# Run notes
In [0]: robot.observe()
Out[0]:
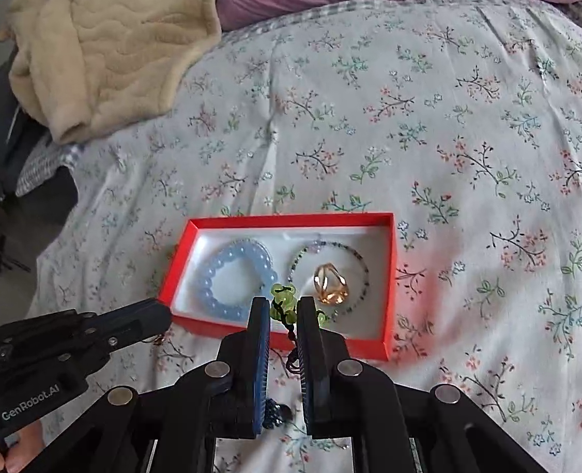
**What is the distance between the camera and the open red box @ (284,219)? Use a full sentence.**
The distance between the lens and the open red box @ (284,219) is 25 cm.

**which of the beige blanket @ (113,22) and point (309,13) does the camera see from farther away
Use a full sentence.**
Between the beige blanket @ (113,22) and point (309,13), the more distant from the lens is the beige blanket @ (113,22).

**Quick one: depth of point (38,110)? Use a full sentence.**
Point (38,110) has a depth from the camera of 64 cm.

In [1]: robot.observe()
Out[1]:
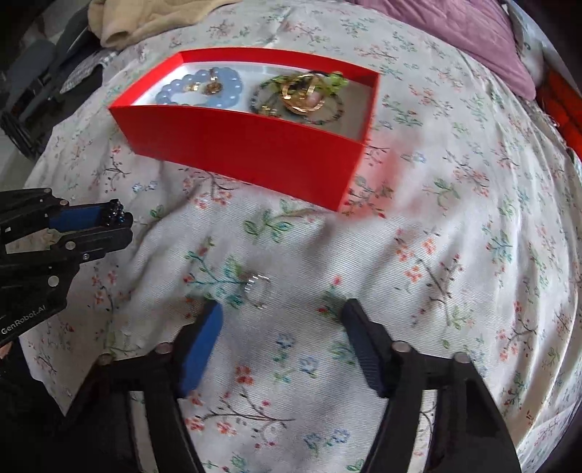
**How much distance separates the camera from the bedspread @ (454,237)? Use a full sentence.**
The bedspread @ (454,237) has a depth from the camera of 12 cm.

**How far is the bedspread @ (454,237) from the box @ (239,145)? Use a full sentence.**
The real-world distance between the bedspread @ (454,237) and the box @ (239,145) is approximately 15 cm.

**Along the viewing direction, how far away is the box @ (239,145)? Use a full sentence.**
Along the camera's viewing axis, the box @ (239,145) is 11 cm out.

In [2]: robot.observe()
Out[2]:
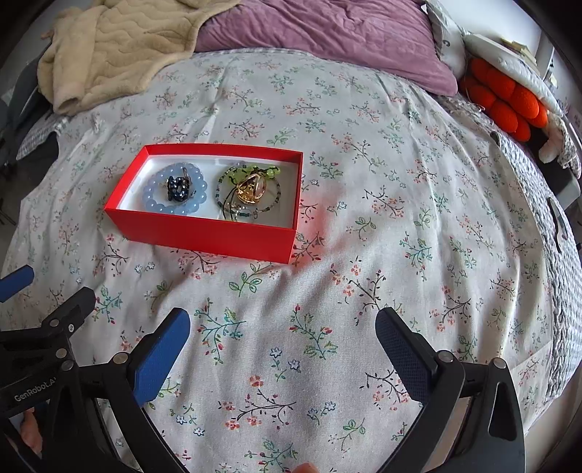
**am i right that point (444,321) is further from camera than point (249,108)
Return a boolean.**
False

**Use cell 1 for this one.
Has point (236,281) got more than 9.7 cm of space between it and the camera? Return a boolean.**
True

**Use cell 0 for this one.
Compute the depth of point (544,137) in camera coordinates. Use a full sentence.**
The depth of point (544,137) is 24 cm.

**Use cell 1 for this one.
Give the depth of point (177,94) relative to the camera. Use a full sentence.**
Looking through the camera, point (177,94) is about 13 cm away.

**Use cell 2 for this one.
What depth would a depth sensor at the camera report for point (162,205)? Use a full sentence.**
The z-distance from the camera to point (162,205) is 18 cm.

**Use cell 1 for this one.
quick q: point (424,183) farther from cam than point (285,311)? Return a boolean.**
True

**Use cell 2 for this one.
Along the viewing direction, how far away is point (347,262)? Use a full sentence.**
The depth of point (347,262) is 21 cm.

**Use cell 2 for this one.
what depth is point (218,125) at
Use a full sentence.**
The depth at point (218,125) is 29 cm.

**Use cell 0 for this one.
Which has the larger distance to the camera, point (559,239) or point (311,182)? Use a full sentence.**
Comparing point (311,182) and point (559,239), the more distant object is point (311,182).

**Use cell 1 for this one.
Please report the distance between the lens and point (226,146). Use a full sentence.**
The distance from the camera to point (226,146) comes out to 12 cm.

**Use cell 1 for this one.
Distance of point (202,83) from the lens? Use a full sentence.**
In camera coordinates, point (202,83) has a depth of 14 cm.

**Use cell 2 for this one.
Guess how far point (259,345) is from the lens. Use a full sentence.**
The camera sees point (259,345) at a depth of 18 cm.

